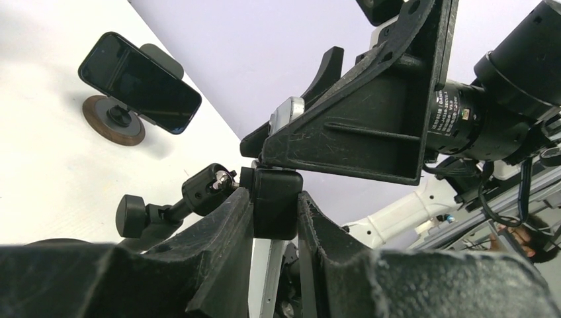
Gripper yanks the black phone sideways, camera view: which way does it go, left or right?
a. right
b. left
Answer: a. right
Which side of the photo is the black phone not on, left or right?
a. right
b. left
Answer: a. right
